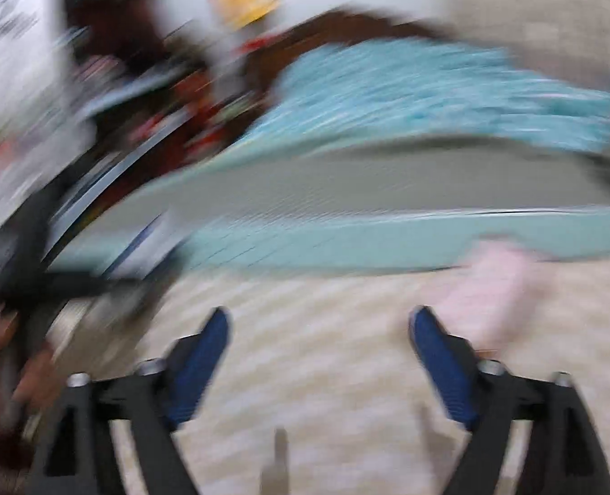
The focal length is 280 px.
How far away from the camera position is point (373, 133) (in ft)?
1.61

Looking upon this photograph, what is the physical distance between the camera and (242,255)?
0.997 ft

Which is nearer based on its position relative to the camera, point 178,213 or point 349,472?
point 349,472

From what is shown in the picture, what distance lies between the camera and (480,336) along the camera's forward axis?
0.16 metres

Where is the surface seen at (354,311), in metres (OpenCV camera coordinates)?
(0.038, 0.050, 0.210)

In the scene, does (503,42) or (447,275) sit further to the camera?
(503,42)

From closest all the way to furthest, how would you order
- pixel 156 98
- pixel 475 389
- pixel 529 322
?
pixel 475 389, pixel 529 322, pixel 156 98

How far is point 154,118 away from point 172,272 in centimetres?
184.2

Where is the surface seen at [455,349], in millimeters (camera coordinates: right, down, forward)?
(51, 35, 80)

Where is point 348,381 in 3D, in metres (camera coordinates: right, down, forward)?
(0.027, 0.088, 0.166)

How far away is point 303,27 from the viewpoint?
5.482 feet

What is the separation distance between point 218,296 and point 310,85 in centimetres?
169.7

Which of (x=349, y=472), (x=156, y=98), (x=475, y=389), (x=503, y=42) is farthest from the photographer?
(x=156, y=98)

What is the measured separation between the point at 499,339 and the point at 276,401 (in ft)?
0.52

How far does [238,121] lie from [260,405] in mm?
1949

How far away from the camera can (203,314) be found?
9.68 inches

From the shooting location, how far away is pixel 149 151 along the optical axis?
1506 millimetres

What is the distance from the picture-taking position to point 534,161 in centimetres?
31.9

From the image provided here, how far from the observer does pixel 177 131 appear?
1815 mm

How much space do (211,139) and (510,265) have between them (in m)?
2.06

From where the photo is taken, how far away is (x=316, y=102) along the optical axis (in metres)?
1.08

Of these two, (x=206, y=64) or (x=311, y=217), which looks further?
(x=206, y=64)

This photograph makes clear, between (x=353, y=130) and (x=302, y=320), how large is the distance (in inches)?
17.01
